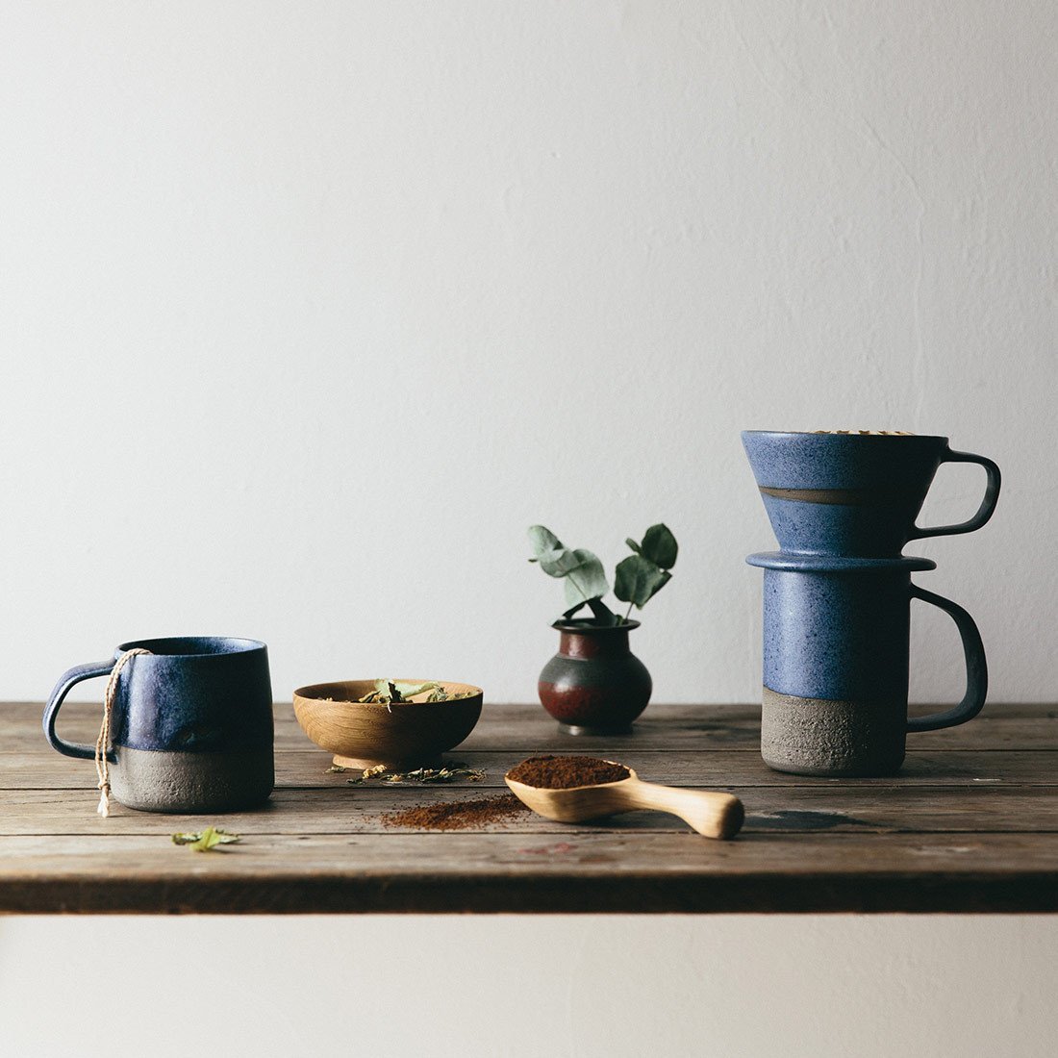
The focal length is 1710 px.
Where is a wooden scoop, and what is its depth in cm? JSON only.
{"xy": [631, 797], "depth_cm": 85.4}
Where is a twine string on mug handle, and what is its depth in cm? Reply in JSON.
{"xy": [106, 729], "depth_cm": 86.9}
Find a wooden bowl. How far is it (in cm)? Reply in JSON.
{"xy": [383, 723], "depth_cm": 93.6}
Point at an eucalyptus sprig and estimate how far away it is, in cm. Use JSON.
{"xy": [593, 575], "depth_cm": 106.8}
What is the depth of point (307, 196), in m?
1.158
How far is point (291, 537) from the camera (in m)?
1.181
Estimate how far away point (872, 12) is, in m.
1.141
